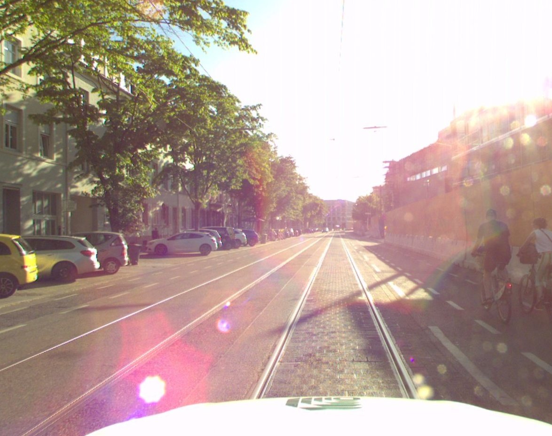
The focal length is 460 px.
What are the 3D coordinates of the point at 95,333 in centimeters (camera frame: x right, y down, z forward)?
(-263, 170, 703)

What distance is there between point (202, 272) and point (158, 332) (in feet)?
32.9

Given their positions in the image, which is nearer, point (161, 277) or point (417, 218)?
point (161, 277)

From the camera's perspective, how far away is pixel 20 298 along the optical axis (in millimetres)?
12212

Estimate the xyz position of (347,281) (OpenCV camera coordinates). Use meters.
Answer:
(2.04, 1.76, 12.54)

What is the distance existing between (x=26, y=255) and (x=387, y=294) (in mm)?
9505

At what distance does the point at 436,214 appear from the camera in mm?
21828

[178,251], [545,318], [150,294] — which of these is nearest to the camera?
[545,318]

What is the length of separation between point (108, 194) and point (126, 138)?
10.5 feet

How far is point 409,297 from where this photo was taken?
9.60m

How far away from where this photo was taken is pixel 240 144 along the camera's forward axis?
32943mm

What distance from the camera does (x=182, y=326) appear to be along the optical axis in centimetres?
731

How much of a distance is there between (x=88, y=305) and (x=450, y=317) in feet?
24.8

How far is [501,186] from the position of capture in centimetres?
1272

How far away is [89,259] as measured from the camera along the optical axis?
15.8m

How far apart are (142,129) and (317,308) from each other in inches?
735

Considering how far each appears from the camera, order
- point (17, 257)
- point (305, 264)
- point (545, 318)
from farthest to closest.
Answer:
point (305, 264) → point (17, 257) → point (545, 318)

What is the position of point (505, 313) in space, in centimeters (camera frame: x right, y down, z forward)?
(387, 158, 731)

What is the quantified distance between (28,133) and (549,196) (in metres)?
22.1

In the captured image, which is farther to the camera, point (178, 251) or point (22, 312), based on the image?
point (178, 251)

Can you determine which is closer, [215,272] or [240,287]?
[240,287]

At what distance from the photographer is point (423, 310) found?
816 cm

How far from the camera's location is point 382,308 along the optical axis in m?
8.25
